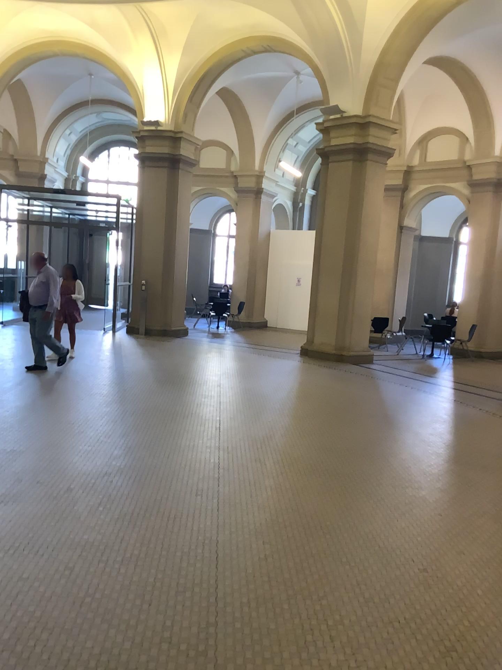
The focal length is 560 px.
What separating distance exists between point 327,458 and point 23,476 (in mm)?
2471

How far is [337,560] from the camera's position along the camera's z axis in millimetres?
3154

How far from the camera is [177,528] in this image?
11.2ft

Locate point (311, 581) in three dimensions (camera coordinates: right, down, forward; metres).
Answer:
(0.32, 1.33, 2.92)

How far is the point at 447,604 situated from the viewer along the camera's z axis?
2.81m

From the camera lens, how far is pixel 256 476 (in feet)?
14.3

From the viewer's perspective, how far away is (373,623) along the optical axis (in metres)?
2.61

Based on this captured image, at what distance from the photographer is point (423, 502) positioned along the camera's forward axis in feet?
13.4

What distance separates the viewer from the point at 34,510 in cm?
353

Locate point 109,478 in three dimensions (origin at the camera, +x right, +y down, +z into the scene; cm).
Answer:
(-104, 112, 413)

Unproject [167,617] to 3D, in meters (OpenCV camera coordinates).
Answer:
(-0.38, 1.32, 2.54)

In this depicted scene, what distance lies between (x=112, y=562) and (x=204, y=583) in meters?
0.52

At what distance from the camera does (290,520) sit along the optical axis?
362cm

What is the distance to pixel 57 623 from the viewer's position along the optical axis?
245 cm
